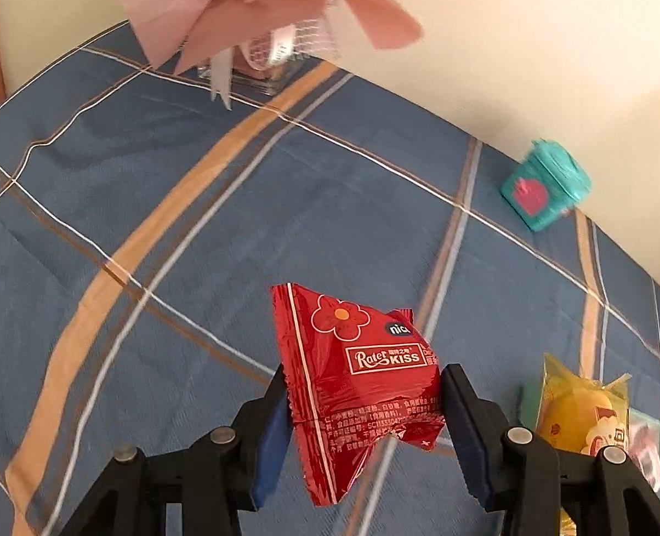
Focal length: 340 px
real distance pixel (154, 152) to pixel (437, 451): 14 inches
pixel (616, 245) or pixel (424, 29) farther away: pixel (616, 245)
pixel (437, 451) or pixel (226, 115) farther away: pixel (226, 115)
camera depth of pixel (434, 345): 10 inches
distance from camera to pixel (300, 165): 12 inches
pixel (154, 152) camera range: 11 inches
